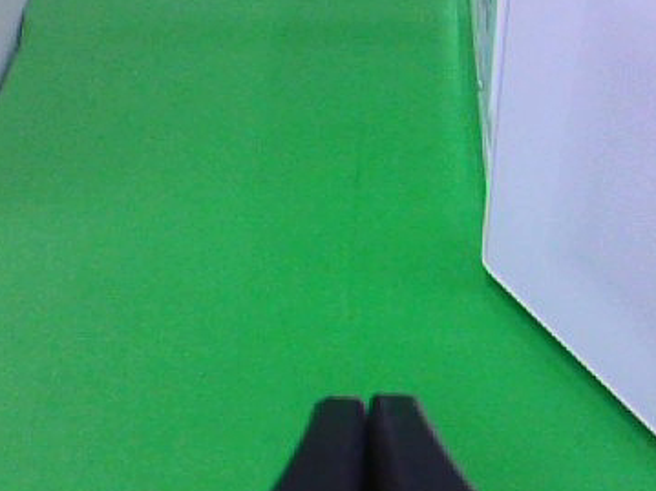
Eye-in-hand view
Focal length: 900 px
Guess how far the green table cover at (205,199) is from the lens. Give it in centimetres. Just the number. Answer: 57.8
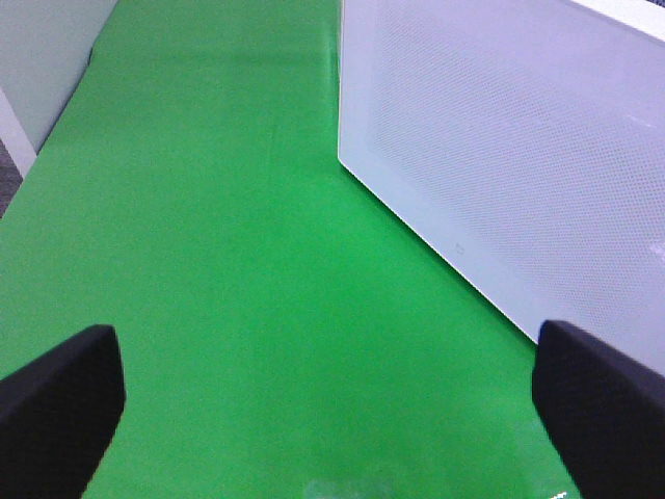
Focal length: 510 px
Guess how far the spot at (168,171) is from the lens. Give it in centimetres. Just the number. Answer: 53.7
